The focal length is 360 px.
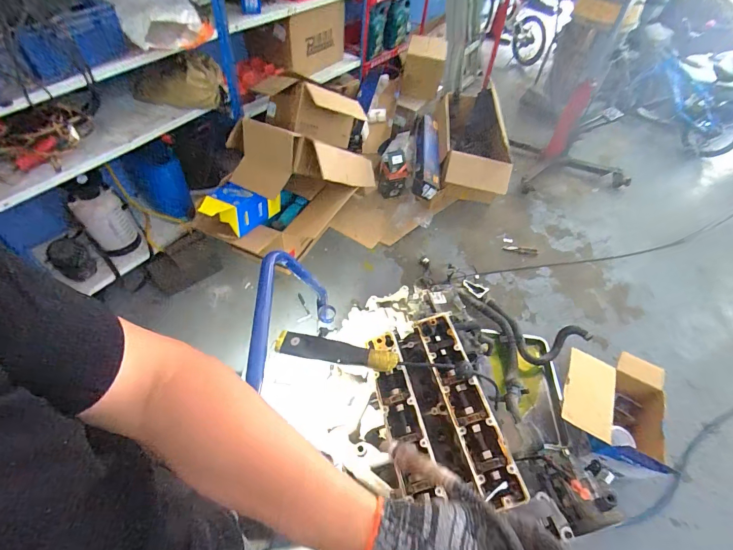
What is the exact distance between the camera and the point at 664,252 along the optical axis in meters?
2.247

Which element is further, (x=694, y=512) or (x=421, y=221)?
(x=421, y=221)

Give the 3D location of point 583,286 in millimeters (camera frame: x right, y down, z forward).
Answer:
(1198, 63, 1982)

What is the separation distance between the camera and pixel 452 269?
1.813 m

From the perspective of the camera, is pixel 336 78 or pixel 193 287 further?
pixel 336 78

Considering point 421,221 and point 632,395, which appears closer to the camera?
point 632,395

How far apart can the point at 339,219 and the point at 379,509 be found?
74.85 inches

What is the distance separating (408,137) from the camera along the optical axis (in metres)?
2.548

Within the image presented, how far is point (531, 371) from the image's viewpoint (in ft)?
5.458

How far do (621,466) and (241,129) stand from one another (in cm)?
200.4

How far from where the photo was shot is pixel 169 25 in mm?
1297

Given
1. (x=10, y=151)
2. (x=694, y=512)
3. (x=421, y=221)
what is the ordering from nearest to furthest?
(x=10, y=151) < (x=694, y=512) < (x=421, y=221)

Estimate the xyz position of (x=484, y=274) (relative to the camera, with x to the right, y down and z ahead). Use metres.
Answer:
(0.671, -0.002, 2.036)

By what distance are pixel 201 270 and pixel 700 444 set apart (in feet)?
7.855

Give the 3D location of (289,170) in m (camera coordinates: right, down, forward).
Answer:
(-0.348, -0.473, 1.620)

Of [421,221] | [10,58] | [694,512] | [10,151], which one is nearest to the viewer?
[10,58]

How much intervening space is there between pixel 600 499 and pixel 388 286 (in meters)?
1.302

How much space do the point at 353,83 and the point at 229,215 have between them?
152.2 cm

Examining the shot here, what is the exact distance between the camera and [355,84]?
2.402 metres

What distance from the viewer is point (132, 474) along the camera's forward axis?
32.0cm

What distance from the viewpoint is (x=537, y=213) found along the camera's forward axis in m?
2.539

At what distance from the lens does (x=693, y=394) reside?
1.669 meters

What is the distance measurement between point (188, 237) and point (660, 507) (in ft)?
7.787
